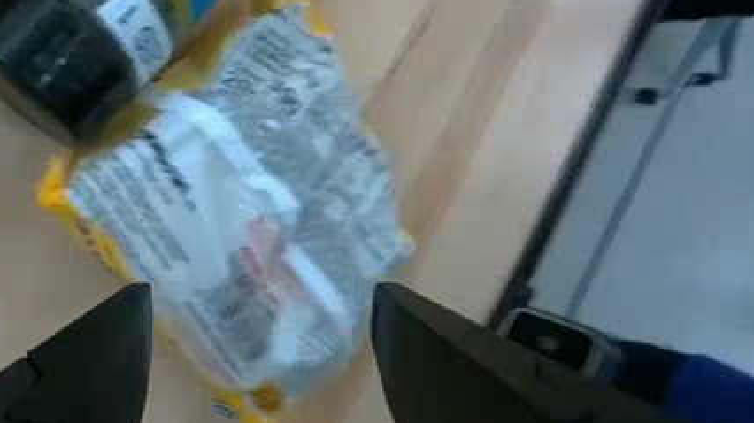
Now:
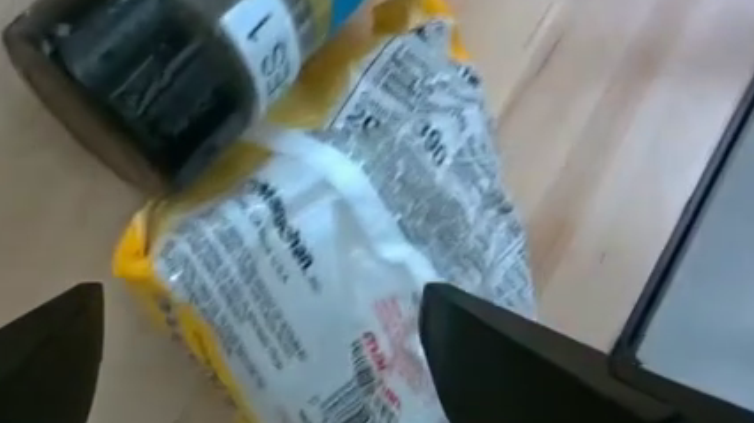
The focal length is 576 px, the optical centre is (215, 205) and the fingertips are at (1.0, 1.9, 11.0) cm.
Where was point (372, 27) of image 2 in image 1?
[251, 10]
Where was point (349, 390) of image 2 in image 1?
[226, 286]
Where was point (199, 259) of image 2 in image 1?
[98, 187]
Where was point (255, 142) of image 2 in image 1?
[144, 102]
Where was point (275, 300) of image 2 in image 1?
[161, 217]
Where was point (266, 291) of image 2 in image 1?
[153, 210]
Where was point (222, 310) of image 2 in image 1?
[117, 224]
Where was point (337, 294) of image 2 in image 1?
[212, 213]
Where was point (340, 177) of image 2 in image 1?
[209, 125]
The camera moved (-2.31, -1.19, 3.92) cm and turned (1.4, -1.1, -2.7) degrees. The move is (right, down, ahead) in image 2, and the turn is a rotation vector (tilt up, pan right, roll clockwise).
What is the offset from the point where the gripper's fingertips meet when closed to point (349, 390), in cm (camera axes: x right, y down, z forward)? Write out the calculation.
Same point in image 1: (226, 286)
Lens distortion: small
Corrected for the turn = (226, 286) rotated by (-1.4, 1.1, 2.7) degrees = (233, 301)
Disparity in x = 233 - 349 = -116 px
Pixels from centre = 233 - 215 = 18 px
Depth = (focal length * move right - pixels from centre * move ahead) / disparity = (576 * (-2.31) - 18 * 3.92) / (-116) = (-1330.56 - 70.56) / (-116) = -1401.12 / (-116) = 12.1 cm
Right of the camera = (x - centre x) * depth / focal length = (349 - 215) * 12.1 / 576 = 2.8 cm
Down from the camera = (y - centre y) * depth / focal length = (390 - 205) * 12.1 / 576 = 3.9 cm
Offset = (right, down, depth) - fingertips = (2.8, 3.9, 12.1) - (1.0, 1.9, 11.0) = (1.8, 2.0, 1.1) cm
Between the fingers? no
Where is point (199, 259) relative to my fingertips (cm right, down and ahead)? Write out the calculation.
Same point in image 1: (98, 187)
Lens distortion: small
Corrected for the turn = (98, 187) rotated by (-1.4, 1.1, 2.7) degrees = (110, 196)
Disparity in x = 110 - 199 = -89 px
Pixels from centre = 110 - 215 = -105 px
Depth = (focal length * move right - pixels from centre * move ahead) / disparity = (576 * (-2.31) - (-105) * 3.92) / (-89) = (-1330.56 - (-411.6)) / (-89) = -918.96 / (-89) = 10.3 cm
Right of the camera = (x - centre x) * depth / focal length = (199 - 215) * 10.3 / 576 = -0.3 cm
Down from the camera = (y - centre y) * depth / focal length = (259 - 205) * 10.3 / 576 = 1.0 cm
Offset = (right, down, depth) - fingertips = (-0.3, 1.0, 10.3) - (1.0, 1.9, 11.0) = (-1.3, -0.9, -0.7) cm
Between the fingers? maybe
